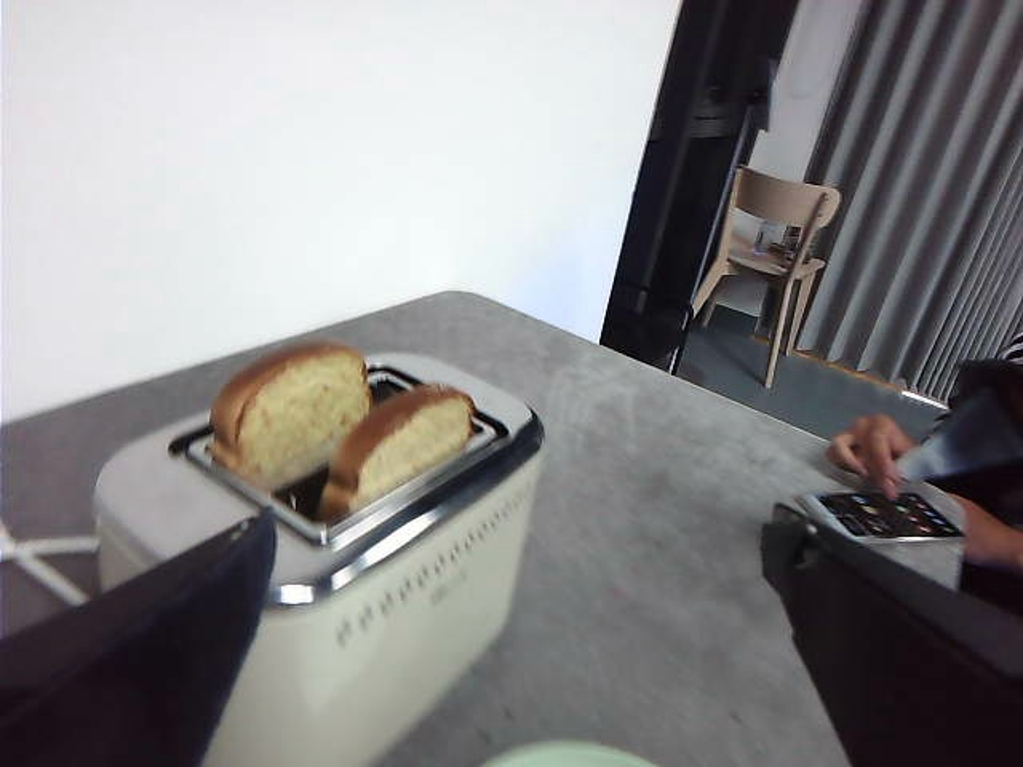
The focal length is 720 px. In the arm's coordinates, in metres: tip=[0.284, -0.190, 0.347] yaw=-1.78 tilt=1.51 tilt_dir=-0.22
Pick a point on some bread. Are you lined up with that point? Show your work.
Bread: at (293, 411)
Where the gripper would land, going straight down: below the image
Gap right in the image ≈ -0.115 m
Gap up in the image ≈ 0.269 m
Image right, in the arm's axes = (cos(yaw), sin(yaw)) = (cos(-1.78), sin(-1.78)) = (-0.208, -0.978)
Image up, in the arm's axes = (-sin(yaw), cos(yaw)) = (0.978, -0.208)
Move = gap right × image right + gap up × image up = -0.115 × (-0.208, -0.978) + 0.269 × (0.978, -0.208) = (0.287, 0.057) m
New position = tip + move = (0.284, -0.190) + (0.287, 0.057) = (0.571, -0.133) m
Length of the move = √(0.287² + 0.057²) = 0.293 m
Lined up (within 0.02 m)? 0.293 ≥ 0.02, so no
